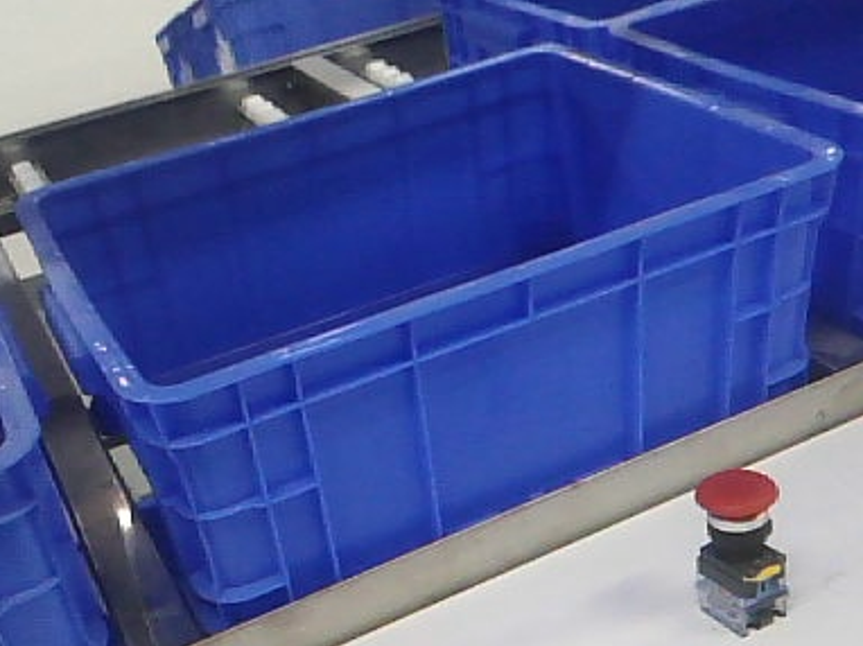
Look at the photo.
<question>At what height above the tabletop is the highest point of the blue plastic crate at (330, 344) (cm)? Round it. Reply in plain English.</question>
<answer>Measured up from the tabletop, the highest point of the blue plastic crate at (330, 344) is at 21 cm.</answer>
